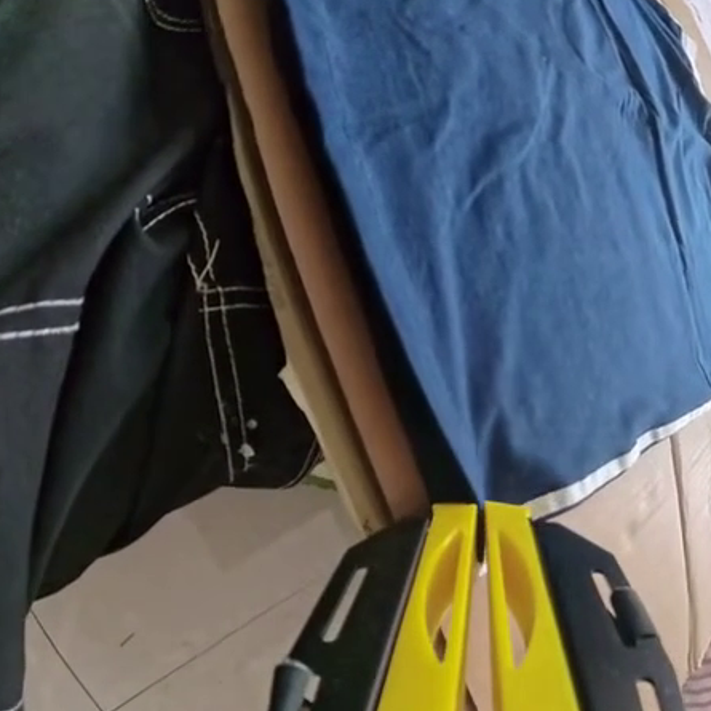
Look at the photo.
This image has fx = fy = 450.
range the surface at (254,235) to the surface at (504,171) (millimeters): 138
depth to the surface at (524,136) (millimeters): 247
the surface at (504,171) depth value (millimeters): 233
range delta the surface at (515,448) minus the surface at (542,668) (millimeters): 148
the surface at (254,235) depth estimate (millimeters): 174
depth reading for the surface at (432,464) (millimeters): 176
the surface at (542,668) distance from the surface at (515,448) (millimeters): 155
